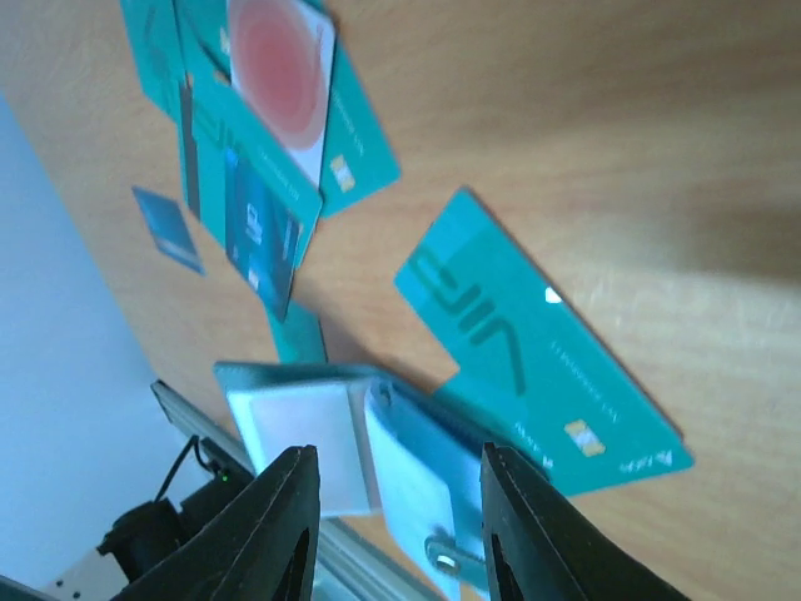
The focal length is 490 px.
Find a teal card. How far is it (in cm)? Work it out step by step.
Position in the image: (538, 378)
Edge pixels: (415, 248), (616, 483)
Size in the image = √((616 - 415)² + (483 - 248)²) = 309 px
Actual size ≈ 9.2 cm
Distance = focal length · actual size / size in the image = 490 · 9.2 / 309 = 14.6 cm
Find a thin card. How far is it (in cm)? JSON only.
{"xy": [263, 231], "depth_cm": 23.0}
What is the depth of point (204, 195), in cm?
26.4
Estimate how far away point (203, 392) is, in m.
0.519
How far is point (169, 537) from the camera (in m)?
0.487
